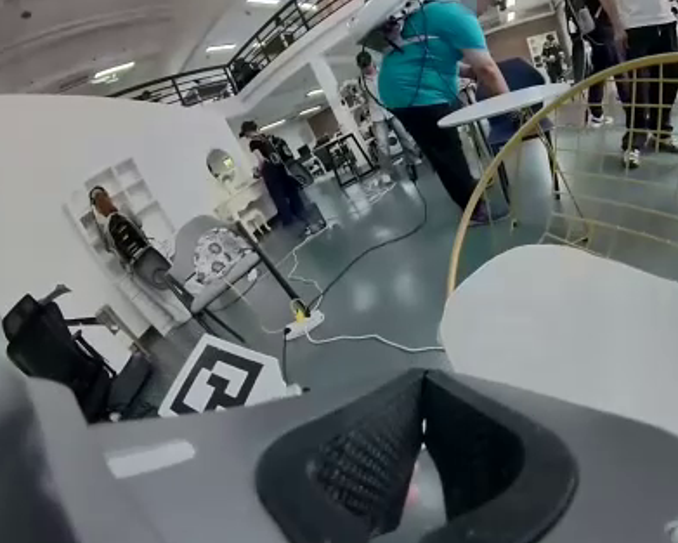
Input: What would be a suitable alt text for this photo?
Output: A tilted wide-angle view of a bright indoor space with people, chairs, tables and cables on the floor.
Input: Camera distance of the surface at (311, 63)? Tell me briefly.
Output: 4.10 m from the camera.
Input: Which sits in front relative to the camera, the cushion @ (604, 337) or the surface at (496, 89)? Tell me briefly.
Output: The cushion @ (604, 337), it seems.
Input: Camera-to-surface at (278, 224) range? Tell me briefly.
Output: Around 4.11 m.
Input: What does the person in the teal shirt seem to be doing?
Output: Reaching toward a tabletop
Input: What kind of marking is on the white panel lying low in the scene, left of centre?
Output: A black, blocky square marker
